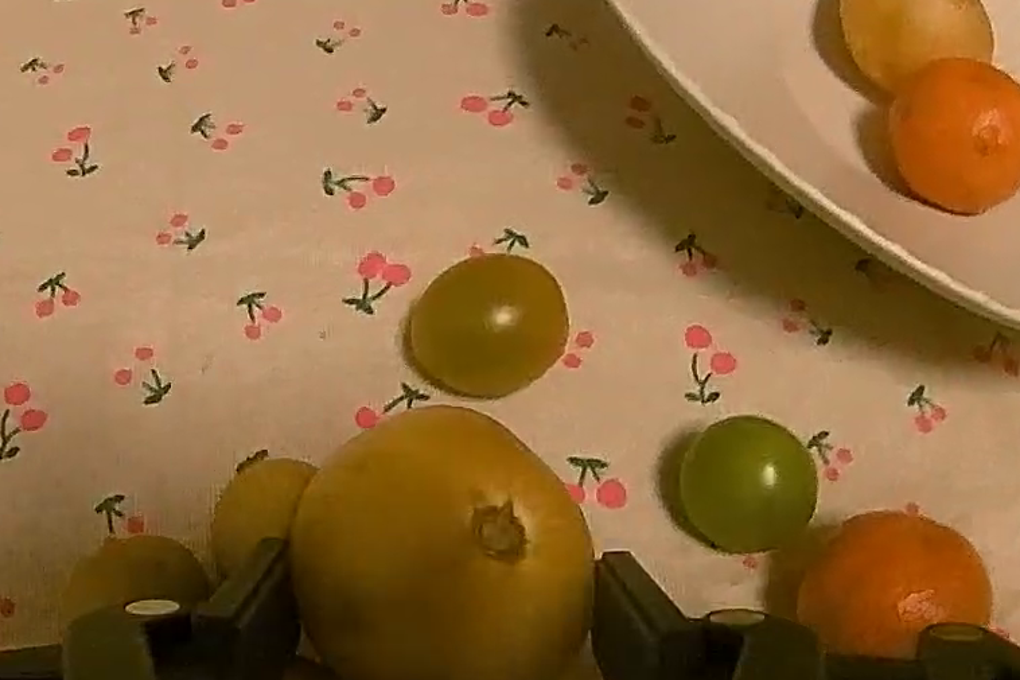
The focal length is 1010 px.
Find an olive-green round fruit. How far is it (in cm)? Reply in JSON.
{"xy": [487, 322], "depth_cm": 19.6}
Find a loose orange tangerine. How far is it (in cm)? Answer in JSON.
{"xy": [892, 581], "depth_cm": 15.9}
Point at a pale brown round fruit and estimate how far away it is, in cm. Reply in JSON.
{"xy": [914, 11], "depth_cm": 24.0}
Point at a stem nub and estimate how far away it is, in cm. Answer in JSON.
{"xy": [499, 532], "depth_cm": 13.7}
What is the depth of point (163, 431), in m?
0.199
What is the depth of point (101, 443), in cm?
19.7
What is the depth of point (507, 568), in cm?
13.6
